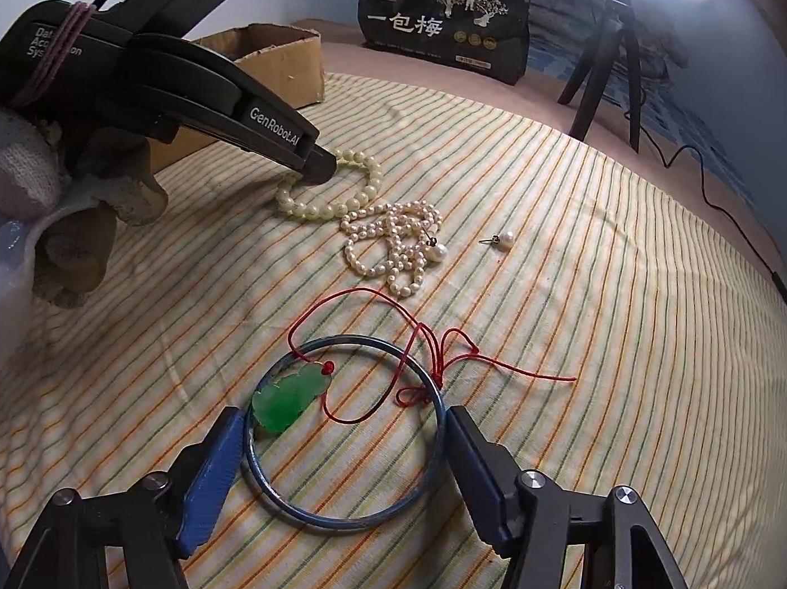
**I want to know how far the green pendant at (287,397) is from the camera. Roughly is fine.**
12 cm

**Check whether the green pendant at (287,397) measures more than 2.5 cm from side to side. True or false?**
false

